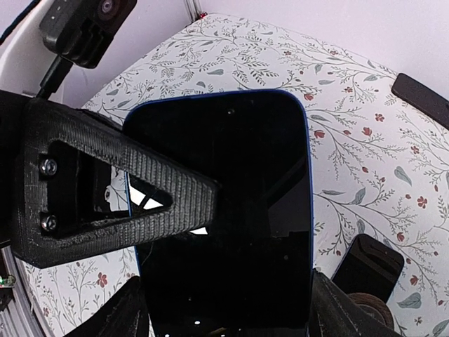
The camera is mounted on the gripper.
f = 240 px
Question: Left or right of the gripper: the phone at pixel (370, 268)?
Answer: right

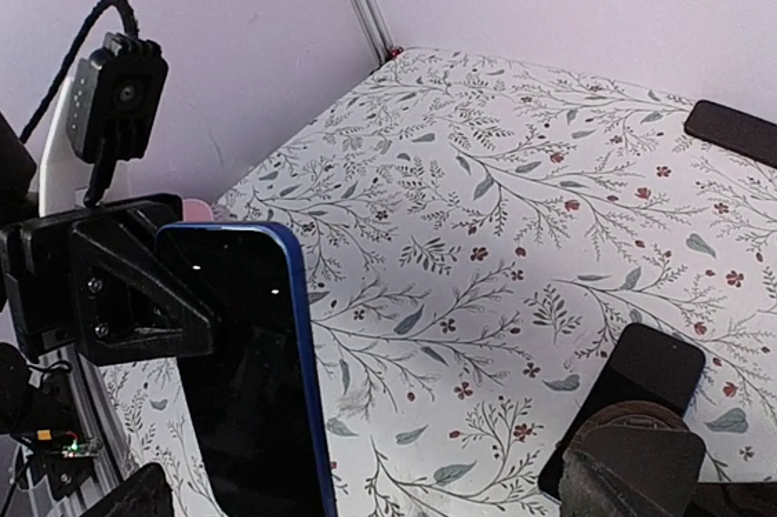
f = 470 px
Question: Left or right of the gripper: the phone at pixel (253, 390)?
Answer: left

